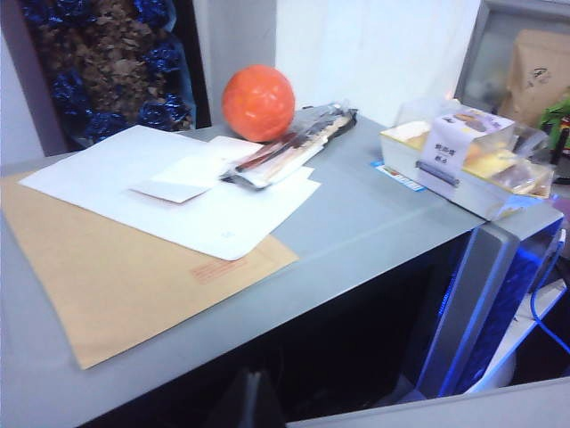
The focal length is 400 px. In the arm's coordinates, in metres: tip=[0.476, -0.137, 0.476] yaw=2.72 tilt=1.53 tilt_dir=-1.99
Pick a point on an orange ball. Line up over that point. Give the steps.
Orange ball: pixel (257, 102)
Going straight down, the gripper lands: below the image
Error right in the image ~ -0.027 m
Error up in the image ~ 0.321 m
Image right, in the arm's axes = (cos(yaw), sin(yaw)) = (cos(2.72), sin(2.72)) = (-0.912, 0.409)
Image up, in the arm's axes = (-sin(yaw), cos(yaw)) = (-0.409, -0.912)
Move = error right * image right + error up * image up = -0.027 * (-0.912, 0.409) + 0.321 * (-0.409, -0.912) = (-0.107, -0.304) m
Goal = tip + move = (0.476, -0.137) + (-0.107, -0.304) = (0.369, -0.441) m
Length of the move = sqrt((-0.107)**2 + (-0.304)**2) = 0.322 m
Lined up already (within 0.02 m)? 0.322 >= 0.02, so no
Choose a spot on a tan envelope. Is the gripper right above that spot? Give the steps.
Tan envelope: pixel (116, 267)
Going straight down, the gripper lands: below the image
Error right in the image ~ -0.104 m
Error up in the image ~ 0.142 m
Image right, in the arm's axes = (cos(yaw), sin(yaw)) = (cos(2.72), sin(2.72)) = (-0.912, 0.409)
Image up, in the arm's axes = (-sin(yaw), cos(yaw)) = (-0.409, -0.912)
Move = error right * image right + error up * image up = -0.104 * (-0.912, 0.409) + 0.142 * (-0.409, -0.912) = (0.037, -0.172) m
Goal = tip + move = (0.476, -0.137) + (0.037, -0.172) = (0.513, -0.309) m
Length of the move = sqrt(0.037**2 + (-0.172)**2) = 0.176 m
Lined up (within 0.02 m)? 0.176 >= 0.02, so no
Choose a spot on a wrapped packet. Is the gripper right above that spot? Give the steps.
Wrapped packet: pixel (290, 148)
Going straight down, the gripper lands: below the image
Error right in the image ~ 0.004 m
Error up in the image ~ 0.312 m
Image right, in the arm's axes = (cos(yaw), sin(yaw)) = (cos(2.72), sin(2.72)) = (-0.912, 0.409)
Image up, in the arm's axes = (-sin(yaw), cos(yaw)) = (-0.409, -0.912)
Move = error right * image right + error up * image up = 0.004 * (-0.912, 0.409) + 0.312 * (-0.409, -0.912) = (-0.131, -0.283) m
Goal = tip + move = (0.476, -0.137) + (-0.131, -0.283) = (0.345, -0.420) m
Length of the move = sqrt((-0.131)**2 + (-0.283)**2) = 0.312 m
Lined up (within 0.02 m)? 0.312 >= 0.02, so no
